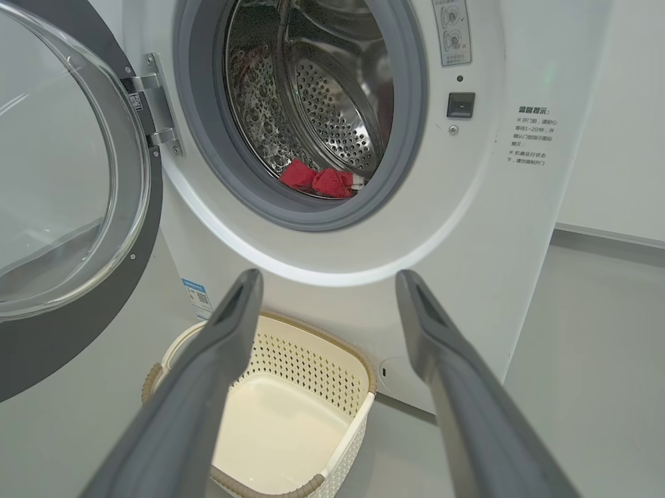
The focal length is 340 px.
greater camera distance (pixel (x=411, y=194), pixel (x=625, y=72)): pixel (x=625, y=72)
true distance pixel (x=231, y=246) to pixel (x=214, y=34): 27.4 cm
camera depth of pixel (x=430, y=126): 30.5 cm
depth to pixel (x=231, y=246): 49.7 cm
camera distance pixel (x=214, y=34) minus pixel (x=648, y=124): -26.4 cm
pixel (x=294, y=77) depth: 66.3 cm
